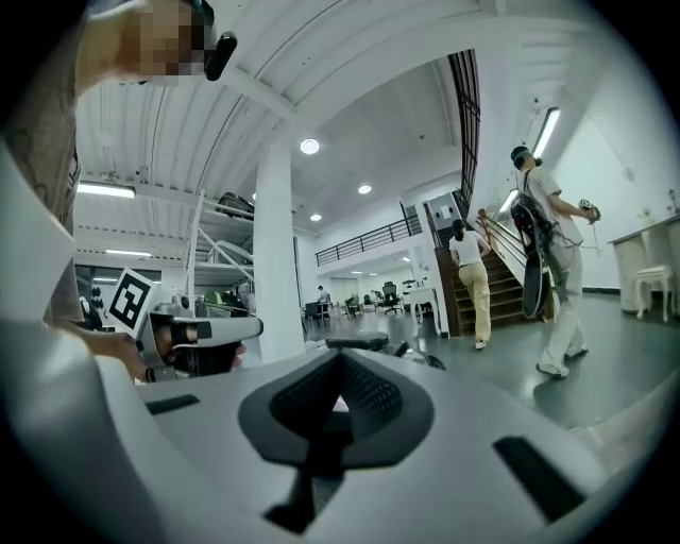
Ranking point 287,328 and point 304,193 by depth, the farther comes out as point 304,193.
Comparing how far point 281,157 and point 367,182 are from the camera, the nearer is point 281,157.
The estimated depth of point 476,224 from the camera is 3.95 m.
